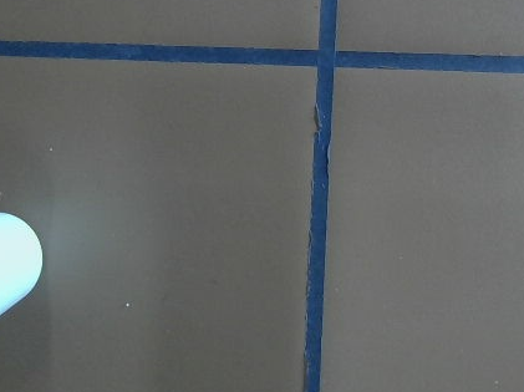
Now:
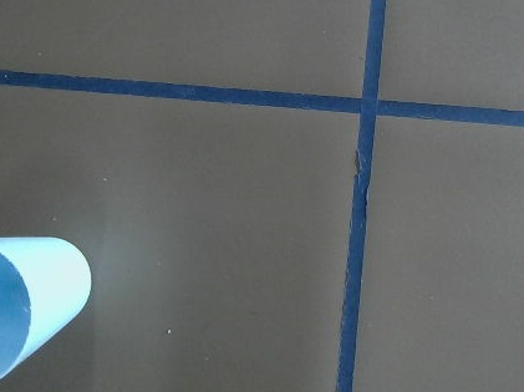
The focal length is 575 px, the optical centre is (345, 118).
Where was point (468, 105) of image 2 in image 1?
[432, 51]
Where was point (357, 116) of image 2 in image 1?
[314, 69]
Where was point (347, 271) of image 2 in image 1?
[311, 234]
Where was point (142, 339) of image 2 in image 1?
[100, 313]
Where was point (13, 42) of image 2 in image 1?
out of view
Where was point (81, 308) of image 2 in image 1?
[33, 284]
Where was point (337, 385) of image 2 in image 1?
[306, 352]
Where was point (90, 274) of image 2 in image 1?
[41, 249]
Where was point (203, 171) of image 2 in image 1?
[153, 135]
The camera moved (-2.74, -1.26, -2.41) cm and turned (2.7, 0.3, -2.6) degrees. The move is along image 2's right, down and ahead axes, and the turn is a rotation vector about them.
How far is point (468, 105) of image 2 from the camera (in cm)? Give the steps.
Same point in image 1: (432, 51)
Lens distortion: small
Corrected for the turn = (432, 51) rotated by (-2.7, -0.3, 2.6) degrees = (431, 82)
Parallax in x = 431 - 468 = -37 px
Pixels from centre = 431 - 345 = 86 px
Depth = (focal length * move right - pixels from centre * move ahead) / parallax = (575 * (-2.74) - 86 * (-2.41)) / (-37) = (-1575.5 - (-207.26)) / (-37) = -1368.24 / (-37) = 37.0 cm
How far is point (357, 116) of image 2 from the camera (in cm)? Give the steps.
Same point in image 1: (314, 69)
Lens distortion: small
Corrected for the turn = (314, 69) rotated by (-2.7, -0.3, 2.6) degrees = (313, 95)
Parallax in x = 313 - 357 = -44 px
Pixels from centre = 313 - 345 = -32 px
Depth = (focal length * move right - pixels from centre * move ahead) / parallax = (575 * (-2.74) - (-32) * (-2.41)) / (-44) = (-1575.5 - 77.12) / (-44) = -1652.62 / (-44) = 37.6 cm
